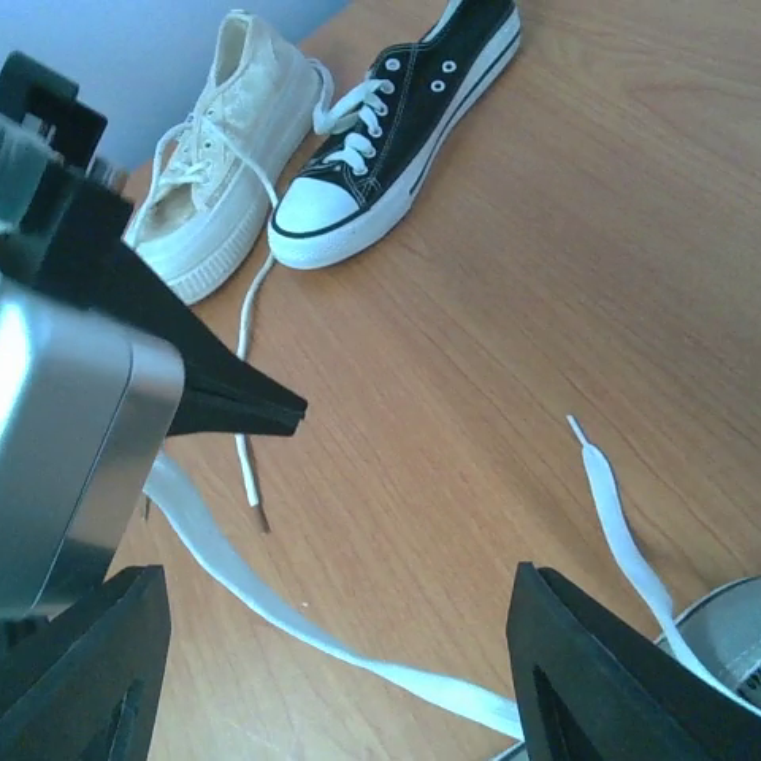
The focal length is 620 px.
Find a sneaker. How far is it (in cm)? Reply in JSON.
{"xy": [387, 127], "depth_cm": 41.3}
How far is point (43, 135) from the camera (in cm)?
12.3
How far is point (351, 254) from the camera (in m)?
0.412
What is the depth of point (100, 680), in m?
0.070
